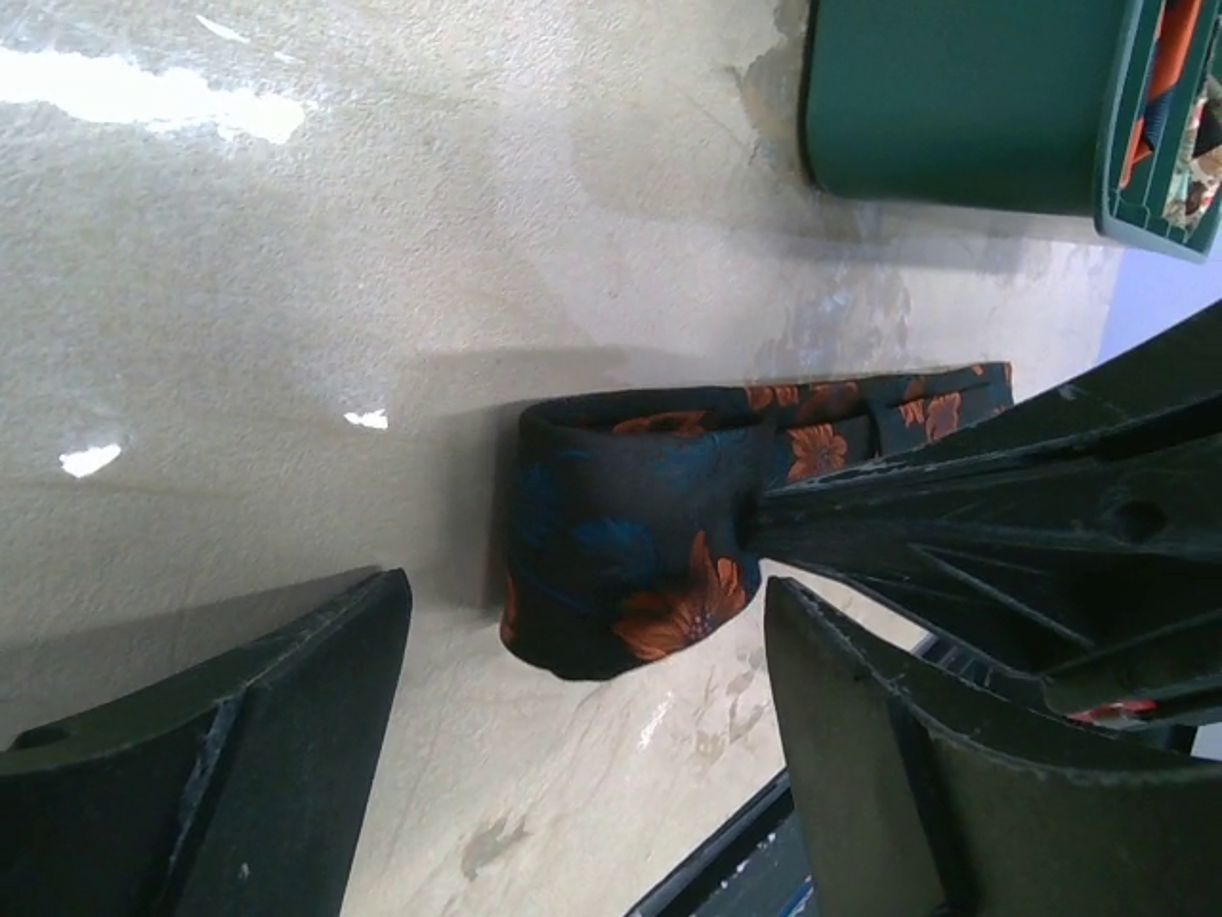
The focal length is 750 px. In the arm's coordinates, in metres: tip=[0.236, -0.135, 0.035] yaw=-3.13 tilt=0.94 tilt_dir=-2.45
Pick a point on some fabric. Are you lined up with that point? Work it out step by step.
Fabric: at (638, 486)
Spot straight below the gripper: (582, 587)
Error right in the image ~ 0.011 m
Error up in the image ~ 0.020 m
Image right, in the arm's axes = (cos(yaw), sin(yaw)) = (cos(-3.13), sin(-3.13)) = (-1.000, -0.012)
Image up, in the arm's axes = (-sin(yaw), cos(yaw)) = (0.012, -1.000)
Move = error right * image right + error up * image up = 0.011 * (-1.000, -0.012) + 0.020 * (0.012, -1.000) = (-0.011, -0.020) m
Goal = tip + move = (0.236, -0.135) + (-0.011, -0.020) = (0.225, -0.155) m
Length of the move = sqrt((-0.011)**2 + (-0.020)**2) = 0.023 m
Lined up (within 0.02 m)? 0.023 >= 0.02, so no
